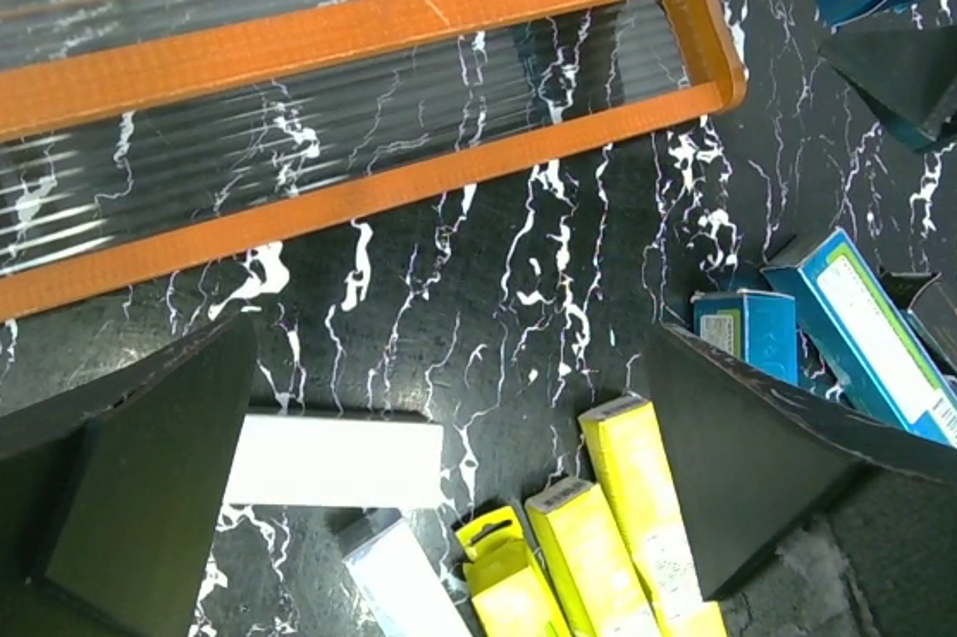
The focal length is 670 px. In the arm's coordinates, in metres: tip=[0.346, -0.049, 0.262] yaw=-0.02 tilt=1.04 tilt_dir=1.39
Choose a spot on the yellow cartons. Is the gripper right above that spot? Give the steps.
Yellow cartons: pixel (598, 555)
Going straight down, the gripper lands at: (337, 347)
Gap right in the picture ≈ 0.147 m
Gap up in the picture ≈ -0.116 m
Picture right, in the arm's axes = (cos(yaw), sin(yaw)) = (cos(-0.02), sin(-0.02)) = (1.000, -0.020)
Picture up, in the arm's axes = (-sin(yaw), cos(yaw)) = (0.020, 1.000)
Move = gap right · picture right + gap up · picture up = 0.147 · (1.000, -0.020) + (-0.116) · (0.020, 1.000) = (0.145, -0.119) m
Target = tip + move = (0.346, -0.049) + (0.145, -0.119) = (0.491, -0.168) m
Length of the move = √(0.145² + (-0.119)²) = 0.188 m
Lined up (within 0.02 m)? 0.188 ≥ 0.02, so no
